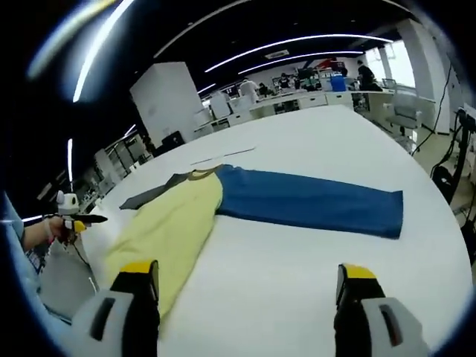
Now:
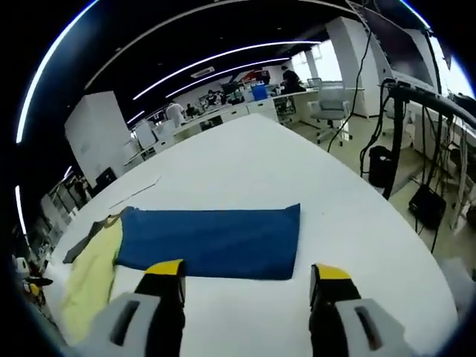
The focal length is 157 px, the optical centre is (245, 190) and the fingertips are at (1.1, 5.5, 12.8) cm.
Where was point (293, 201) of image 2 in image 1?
[393, 188]
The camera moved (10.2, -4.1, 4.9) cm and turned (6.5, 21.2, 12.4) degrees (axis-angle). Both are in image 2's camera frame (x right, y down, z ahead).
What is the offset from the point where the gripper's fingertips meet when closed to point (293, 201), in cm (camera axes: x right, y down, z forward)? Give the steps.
Match in image 1: (393, 188)
Lens distortion: too large to triangulate
Depth ≈ 19.6 cm
Right of the camera = (x − centre x) × depth ÷ focal length = (293 − 245) × 19.6 ÷ 157 = 6.0 cm
Down from the camera = (y − centre y) × depth ÷ focal length = (201 − 190) × 19.6 ÷ 157 = 1.4 cm
Offset = (right, down, depth) − fingertips = (6.0, 1.4, 19.6) − (1.1, 5.5, 12.8) = (4.9, -4.1, 6.8) cm
If I closed now, would that point be between the fingertips? no
